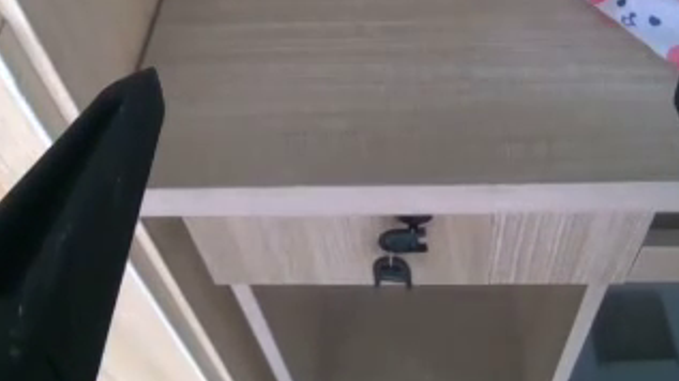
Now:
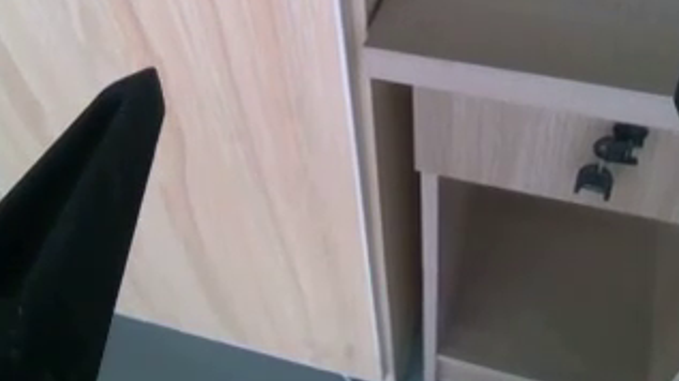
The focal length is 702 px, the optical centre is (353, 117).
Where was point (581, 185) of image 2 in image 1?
[379, 276]
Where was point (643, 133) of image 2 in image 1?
[427, 221]
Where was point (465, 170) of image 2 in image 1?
[268, 276]
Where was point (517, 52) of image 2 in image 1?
[273, 160]
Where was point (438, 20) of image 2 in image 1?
[186, 136]
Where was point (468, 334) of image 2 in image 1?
out of view
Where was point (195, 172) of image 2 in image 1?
out of view
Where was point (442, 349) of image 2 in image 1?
out of view
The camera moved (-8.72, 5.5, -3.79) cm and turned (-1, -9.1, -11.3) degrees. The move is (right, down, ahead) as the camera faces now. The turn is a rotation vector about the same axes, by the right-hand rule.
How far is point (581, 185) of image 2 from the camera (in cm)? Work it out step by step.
In image 1: (379, 276)
Lens distortion: small
With the camera's turn undone = (379, 276) rotated by (1, 9.1, 11.3) degrees = (460, 279)
Shift in x = 460 - 581 = -121 px
Pixels from centre = 460 - 353 = 107 px
Depth = (focal length · move right - pixels from centre · move ahead) / shift = (702 · (-8.72) - 107 · (-3.79)) / (-121) = (-6121.44 - (-405.53)) / (-121) = -5715.91 / (-121) = 47.2 cm
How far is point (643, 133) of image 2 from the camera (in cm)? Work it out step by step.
In image 1: (427, 221)
Lens distortion: small
With the camera's turn undone = (427, 221) rotated by (1, 9.1, 11.3) degrees = (520, 235)
Shift in x = 520 - 643 = -123 px
Pixels from centre = 520 - 353 = 167 px
Depth = (focal length · move right - pixels from centre · move ahead) / shift = (702 · (-8.72) - 167 · (-3.79)) / (-123) = (-6121.44 - (-632.93)) / (-123) = -5488.51 / (-123) = 44.6 cm
